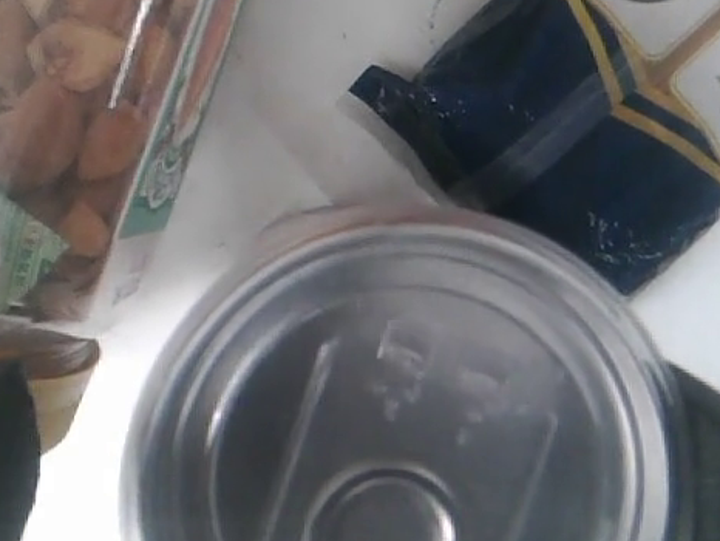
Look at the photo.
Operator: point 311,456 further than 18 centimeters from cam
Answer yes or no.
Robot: No.
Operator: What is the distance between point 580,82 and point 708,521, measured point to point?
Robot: 11.9 centimeters.
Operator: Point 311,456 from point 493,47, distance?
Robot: 12.7 centimeters.
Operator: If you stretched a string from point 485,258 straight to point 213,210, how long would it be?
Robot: 12.5 centimeters.
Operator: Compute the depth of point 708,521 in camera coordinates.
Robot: 10.4 centimeters.
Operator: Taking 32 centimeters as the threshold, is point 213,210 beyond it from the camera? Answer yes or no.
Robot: No.
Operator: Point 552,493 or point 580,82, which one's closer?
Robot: Point 552,493.
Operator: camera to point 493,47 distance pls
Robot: 19.3 centimeters.
